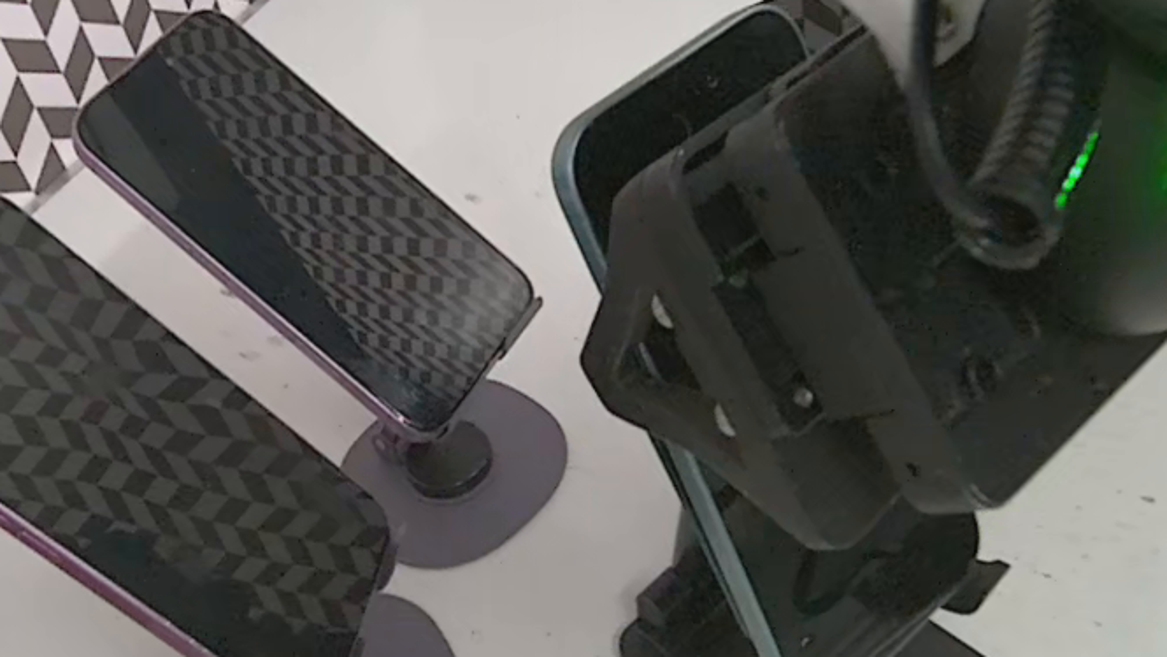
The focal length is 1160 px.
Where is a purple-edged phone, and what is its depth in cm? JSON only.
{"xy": [27, 385], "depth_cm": 28.9}
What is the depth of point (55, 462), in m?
0.287
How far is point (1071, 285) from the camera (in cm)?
16.9
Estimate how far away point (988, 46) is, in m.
0.161
